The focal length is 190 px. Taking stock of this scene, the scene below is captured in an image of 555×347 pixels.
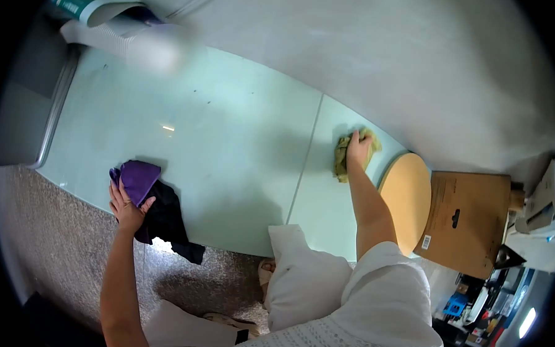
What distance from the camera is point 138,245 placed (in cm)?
43.6

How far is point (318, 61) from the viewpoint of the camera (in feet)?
1.251

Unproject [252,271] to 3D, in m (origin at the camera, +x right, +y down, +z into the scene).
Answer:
(-0.084, 0.320, 0.559)

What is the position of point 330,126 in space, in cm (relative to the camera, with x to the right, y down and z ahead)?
(15.5, -13.9, 53.6)

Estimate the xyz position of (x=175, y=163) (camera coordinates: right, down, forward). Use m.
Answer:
(-0.241, -0.024, 0.402)

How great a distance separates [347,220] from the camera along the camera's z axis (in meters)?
0.550

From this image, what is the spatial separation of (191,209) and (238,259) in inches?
9.44

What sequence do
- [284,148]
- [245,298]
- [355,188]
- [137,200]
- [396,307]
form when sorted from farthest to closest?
[245,298], [284,148], [355,188], [137,200], [396,307]

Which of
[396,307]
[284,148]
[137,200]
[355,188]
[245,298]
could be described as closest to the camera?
[396,307]

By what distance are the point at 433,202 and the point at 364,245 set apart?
0.738 metres

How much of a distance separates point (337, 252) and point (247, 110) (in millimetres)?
506

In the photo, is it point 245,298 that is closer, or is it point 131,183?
point 131,183

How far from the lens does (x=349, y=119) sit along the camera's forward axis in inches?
21.99

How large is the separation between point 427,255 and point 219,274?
92.5cm

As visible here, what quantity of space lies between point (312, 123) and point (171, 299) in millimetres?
735

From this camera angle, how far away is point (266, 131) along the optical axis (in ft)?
1.550

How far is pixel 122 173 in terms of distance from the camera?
0.327 meters

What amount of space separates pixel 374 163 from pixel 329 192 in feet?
0.707

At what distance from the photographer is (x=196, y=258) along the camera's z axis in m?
0.494

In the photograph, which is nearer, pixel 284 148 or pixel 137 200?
pixel 137 200

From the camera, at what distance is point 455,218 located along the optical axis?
566 millimetres

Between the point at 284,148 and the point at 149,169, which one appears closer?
the point at 149,169

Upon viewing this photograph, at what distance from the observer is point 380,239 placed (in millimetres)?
305
